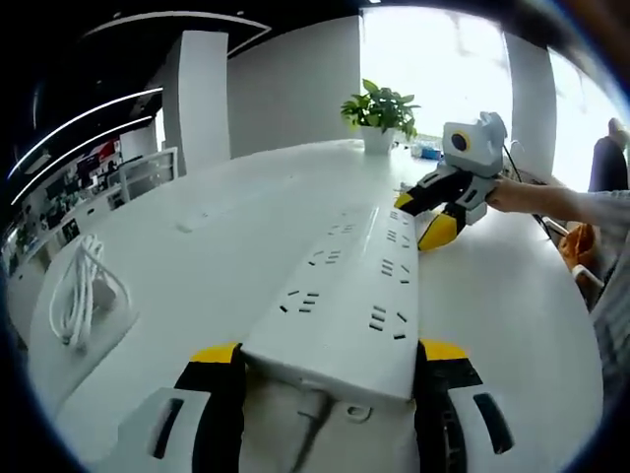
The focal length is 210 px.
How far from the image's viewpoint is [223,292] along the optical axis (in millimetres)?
155

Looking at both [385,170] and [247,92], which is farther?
[247,92]

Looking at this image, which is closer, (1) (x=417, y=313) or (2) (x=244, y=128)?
(1) (x=417, y=313)

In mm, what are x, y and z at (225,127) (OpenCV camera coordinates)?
(-1295, -1596, 2187)

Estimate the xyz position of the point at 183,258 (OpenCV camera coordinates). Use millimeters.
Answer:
(-155, 11, 192)

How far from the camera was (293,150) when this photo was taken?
36.09 inches

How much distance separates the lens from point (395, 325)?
9.4cm

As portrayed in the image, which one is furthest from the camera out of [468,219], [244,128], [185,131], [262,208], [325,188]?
[244,128]

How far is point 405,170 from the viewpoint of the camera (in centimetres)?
53.5

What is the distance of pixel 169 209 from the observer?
1.083 feet

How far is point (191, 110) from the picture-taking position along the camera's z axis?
1.68 metres

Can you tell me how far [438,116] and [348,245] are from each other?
7.520 feet

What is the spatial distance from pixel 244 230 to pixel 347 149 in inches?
33.43

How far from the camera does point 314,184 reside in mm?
390

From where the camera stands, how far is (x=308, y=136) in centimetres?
231.7

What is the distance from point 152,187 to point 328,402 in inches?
61.10

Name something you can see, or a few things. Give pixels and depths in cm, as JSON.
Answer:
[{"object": "white tabletop", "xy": [217, 246], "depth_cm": 21.1}]

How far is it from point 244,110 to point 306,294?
132.41 inches
